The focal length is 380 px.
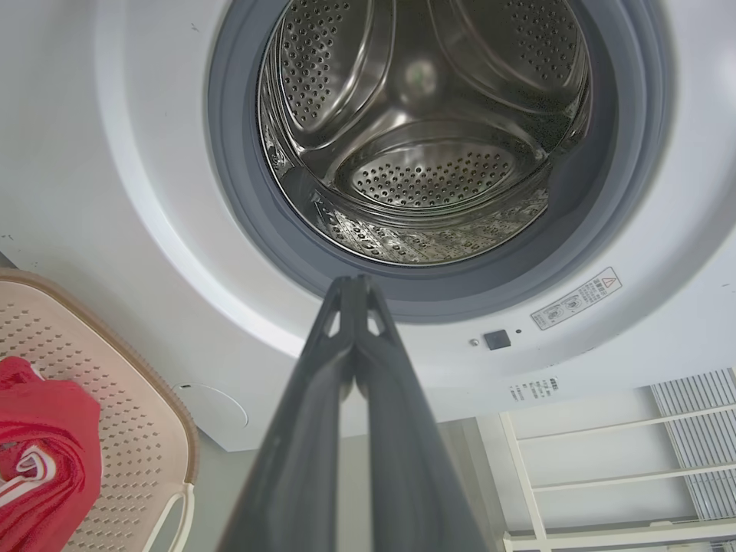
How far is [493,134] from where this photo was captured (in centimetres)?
64.9

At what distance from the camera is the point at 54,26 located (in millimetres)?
248

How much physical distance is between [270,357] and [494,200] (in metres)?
0.51

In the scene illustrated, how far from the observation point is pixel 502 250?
1.246ft

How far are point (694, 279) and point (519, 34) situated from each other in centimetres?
42.5

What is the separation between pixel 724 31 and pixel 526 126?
417 millimetres

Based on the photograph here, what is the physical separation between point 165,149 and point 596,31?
33.1cm

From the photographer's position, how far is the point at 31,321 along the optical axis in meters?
0.36

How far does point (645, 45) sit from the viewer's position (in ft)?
0.74

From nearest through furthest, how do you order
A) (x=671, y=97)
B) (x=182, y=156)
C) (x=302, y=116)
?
(x=671, y=97)
(x=182, y=156)
(x=302, y=116)

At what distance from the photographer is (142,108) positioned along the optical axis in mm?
295

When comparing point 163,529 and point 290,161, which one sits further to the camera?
point 290,161

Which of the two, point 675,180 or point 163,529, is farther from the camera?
point 163,529

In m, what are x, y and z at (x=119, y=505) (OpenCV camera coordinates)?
(-0.274, 0.254, 0.408)

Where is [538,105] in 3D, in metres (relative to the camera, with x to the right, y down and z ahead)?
(0.269, -0.268, 0.583)

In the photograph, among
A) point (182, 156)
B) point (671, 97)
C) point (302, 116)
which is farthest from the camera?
point (302, 116)

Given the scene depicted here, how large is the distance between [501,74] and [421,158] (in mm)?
188

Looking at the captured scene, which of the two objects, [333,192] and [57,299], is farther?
[333,192]

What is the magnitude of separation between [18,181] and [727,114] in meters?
0.58

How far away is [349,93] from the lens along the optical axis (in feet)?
2.06

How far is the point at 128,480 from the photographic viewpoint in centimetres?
42.9

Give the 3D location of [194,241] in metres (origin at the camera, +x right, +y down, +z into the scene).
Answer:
(-0.172, -0.035, 0.370)

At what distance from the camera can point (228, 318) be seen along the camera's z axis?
40.3cm
